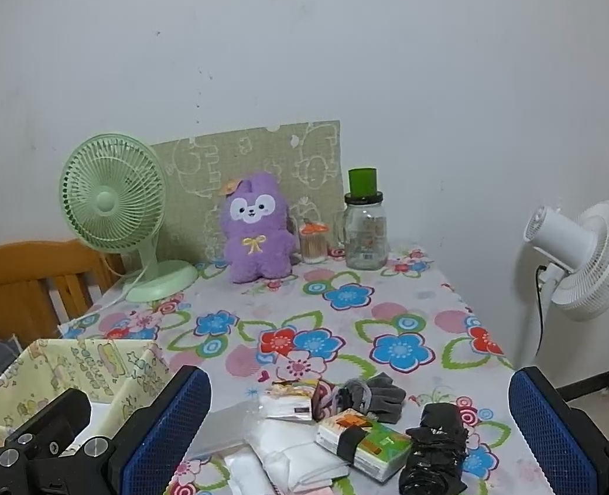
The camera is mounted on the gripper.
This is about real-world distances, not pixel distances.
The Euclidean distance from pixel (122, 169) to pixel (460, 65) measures 70.9cm.
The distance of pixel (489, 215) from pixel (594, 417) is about 94.8cm.
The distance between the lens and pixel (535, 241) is 65.3cm.
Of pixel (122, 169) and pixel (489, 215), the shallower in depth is pixel (122, 169).
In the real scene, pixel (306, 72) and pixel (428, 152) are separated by 31.7cm, point to point.
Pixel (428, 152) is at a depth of 74.3cm.
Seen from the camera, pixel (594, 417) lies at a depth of 90.1cm.
